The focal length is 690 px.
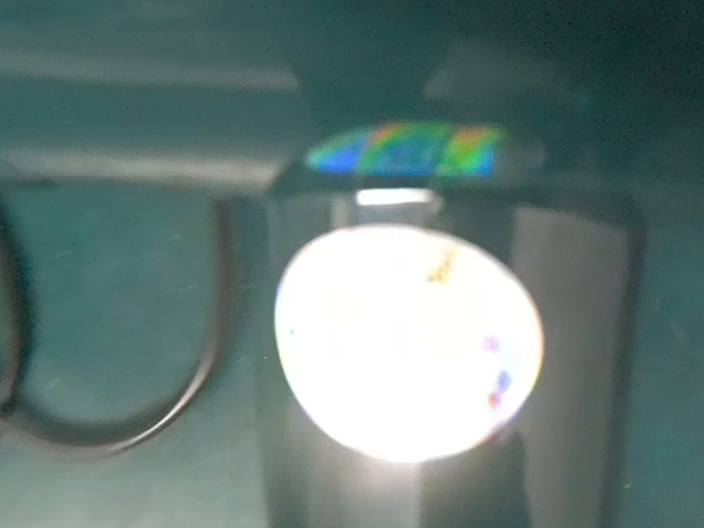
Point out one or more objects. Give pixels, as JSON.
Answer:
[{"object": "glare-bleached round sticker", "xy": [405, 343]}, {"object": "rainbow hologram sticker", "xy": [405, 150]}]

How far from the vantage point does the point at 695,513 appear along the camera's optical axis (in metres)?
0.208

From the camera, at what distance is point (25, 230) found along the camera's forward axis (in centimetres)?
23.5

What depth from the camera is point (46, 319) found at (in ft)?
0.762

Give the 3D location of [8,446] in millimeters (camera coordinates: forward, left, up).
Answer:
(232, 106, -53)

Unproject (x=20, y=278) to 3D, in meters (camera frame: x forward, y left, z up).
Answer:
(0.234, 0.104, -0.004)

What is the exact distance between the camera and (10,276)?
0.765ft

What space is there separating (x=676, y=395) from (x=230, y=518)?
5.65 inches

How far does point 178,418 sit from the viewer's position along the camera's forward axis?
0.226 metres

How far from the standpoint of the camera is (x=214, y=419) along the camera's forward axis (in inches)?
8.86

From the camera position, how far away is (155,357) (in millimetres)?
228

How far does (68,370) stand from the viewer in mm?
231
